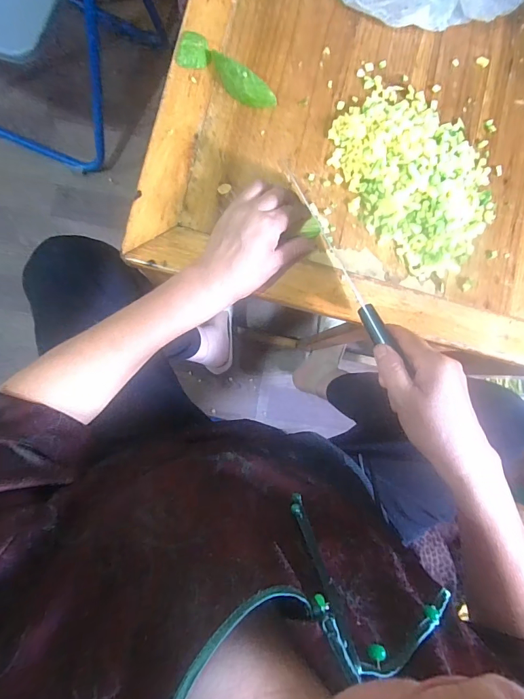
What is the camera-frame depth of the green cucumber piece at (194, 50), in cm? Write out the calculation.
Edge pixels: (191, 31), (191, 69)
Physical size across the view ~ 4.3 cm
Size in pixels = 69 - 31 = 38 px
Focal length ~ 390 px
Depth = focal length * physical size / size in pixels = 390 * 4.3 / 38 = 44.1 cm
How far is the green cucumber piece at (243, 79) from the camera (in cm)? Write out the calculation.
Edge pixels: (210, 55), (275, 107)
Physical size across the view ~ 9.3 cm
Size in pixels = sqrt((275 - 210)**2 + (107 - 55)**2) = 83 px
Depth = focal length * physical size / size in pixels = 390 * 9.3 / 83 = 43.7 cm
